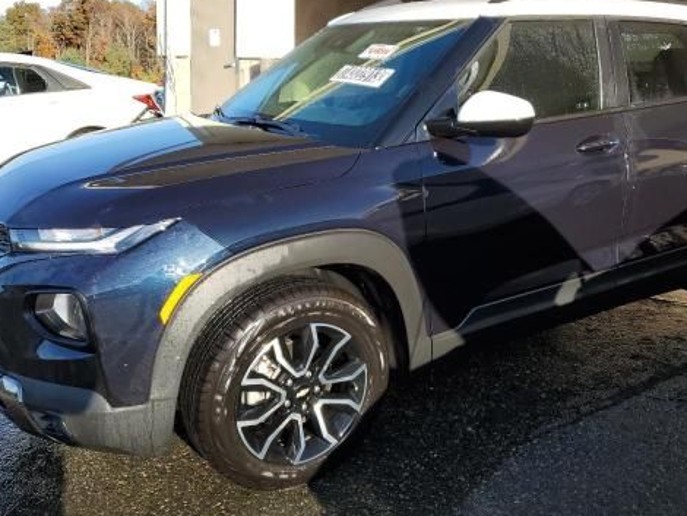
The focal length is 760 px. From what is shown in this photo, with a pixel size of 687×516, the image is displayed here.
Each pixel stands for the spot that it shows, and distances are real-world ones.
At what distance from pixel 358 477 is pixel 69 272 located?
127cm

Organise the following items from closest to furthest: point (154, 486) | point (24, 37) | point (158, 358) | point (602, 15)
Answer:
point (158, 358) < point (154, 486) < point (602, 15) < point (24, 37)

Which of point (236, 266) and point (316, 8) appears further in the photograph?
point (316, 8)

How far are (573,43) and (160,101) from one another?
6447mm

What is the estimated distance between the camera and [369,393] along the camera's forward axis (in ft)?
9.22

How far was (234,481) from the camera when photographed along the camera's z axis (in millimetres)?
2669

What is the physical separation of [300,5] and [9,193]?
513 inches

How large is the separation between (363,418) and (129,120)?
637cm

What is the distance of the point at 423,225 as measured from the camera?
2841 mm

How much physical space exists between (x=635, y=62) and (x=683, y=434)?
1.70 m

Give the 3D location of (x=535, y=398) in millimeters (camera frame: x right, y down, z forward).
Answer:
(872, 635, 3446)

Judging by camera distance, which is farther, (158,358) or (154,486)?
(154,486)

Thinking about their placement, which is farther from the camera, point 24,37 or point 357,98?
point 24,37

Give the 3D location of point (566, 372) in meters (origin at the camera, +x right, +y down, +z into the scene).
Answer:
(1.10, 0.56, 3.73)

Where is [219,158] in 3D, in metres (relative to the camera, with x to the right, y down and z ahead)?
(-0.44, -0.36, 2.73)

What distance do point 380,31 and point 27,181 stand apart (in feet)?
5.59

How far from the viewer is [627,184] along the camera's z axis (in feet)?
11.0

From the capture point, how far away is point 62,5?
32.8 metres

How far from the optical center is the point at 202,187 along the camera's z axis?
8.22ft

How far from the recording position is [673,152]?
11.5ft

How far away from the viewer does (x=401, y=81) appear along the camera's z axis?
3.06 metres

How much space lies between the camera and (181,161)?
8.91 feet

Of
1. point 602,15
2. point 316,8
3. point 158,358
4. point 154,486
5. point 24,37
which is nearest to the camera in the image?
point 158,358
